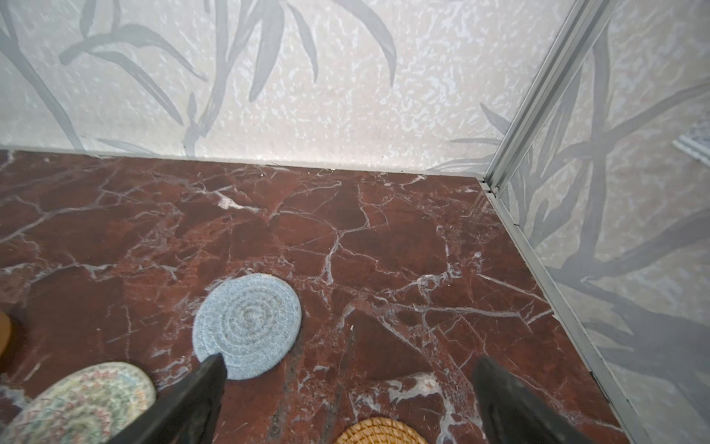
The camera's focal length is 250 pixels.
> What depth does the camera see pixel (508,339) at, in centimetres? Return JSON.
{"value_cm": 27.4}
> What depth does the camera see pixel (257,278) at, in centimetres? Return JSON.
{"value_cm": 29.5}
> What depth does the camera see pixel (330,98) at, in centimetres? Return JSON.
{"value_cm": 42.7}
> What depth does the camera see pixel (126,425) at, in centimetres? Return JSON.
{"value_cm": 19.9}
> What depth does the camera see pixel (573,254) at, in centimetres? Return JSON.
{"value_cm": 36.0}
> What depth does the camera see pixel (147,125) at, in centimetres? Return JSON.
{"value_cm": 45.0}
